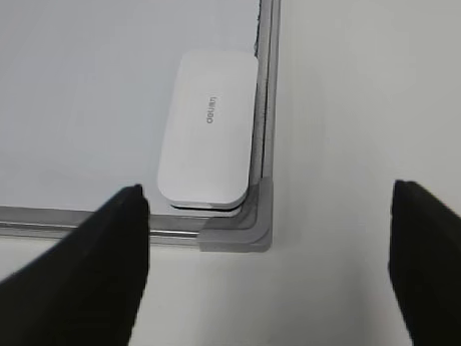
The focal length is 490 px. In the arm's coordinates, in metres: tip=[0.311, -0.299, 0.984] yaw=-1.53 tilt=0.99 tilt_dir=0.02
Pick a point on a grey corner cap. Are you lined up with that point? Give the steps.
Grey corner cap: at (239, 233)
Going straight down, the gripper lands at: (250, 339)
Gap right in the image ~ -0.008 m
Gap up in the image ~ 0.061 m
Image right, in the arm's axes = (cos(yaw), sin(yaw)) = (cos(-1.53), sin(-1.53)) = (0.041, -0.999)
Image up, in the arm's axes = (-sin(yaw), cos(yaw)) = (0.999, 0.041)
Move = gap right * image right + gap up * image up = -0.008 * (0.041, -0.999) + 0.061 * (0.999, 0.041) = (0.061, 0.010) m
Target = tip + move = (0.311, -0.299) + (0.061, 0.010) = (0.372, -0.289) m
Length of the move = sqrt(0.061**2 + 0.010**2) = 0.062 m
Lined up (within 0.02 m)? 0.062 >= 0.02, so no
